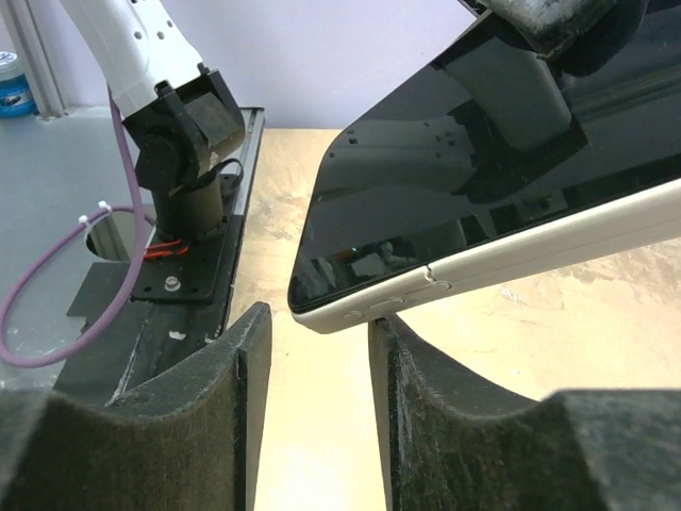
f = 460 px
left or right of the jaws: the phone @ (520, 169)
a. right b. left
a. right
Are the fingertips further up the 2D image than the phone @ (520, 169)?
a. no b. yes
a. no
